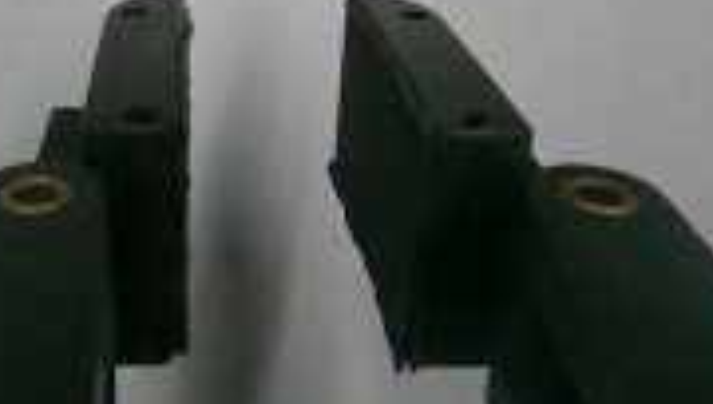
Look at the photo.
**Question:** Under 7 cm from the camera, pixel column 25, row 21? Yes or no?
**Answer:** No

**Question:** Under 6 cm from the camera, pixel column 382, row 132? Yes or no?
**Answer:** No

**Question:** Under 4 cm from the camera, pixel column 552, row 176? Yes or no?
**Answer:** No

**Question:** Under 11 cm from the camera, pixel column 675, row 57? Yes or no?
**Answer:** No

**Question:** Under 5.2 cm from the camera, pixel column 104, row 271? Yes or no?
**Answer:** No

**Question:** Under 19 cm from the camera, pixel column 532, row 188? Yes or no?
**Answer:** Yes

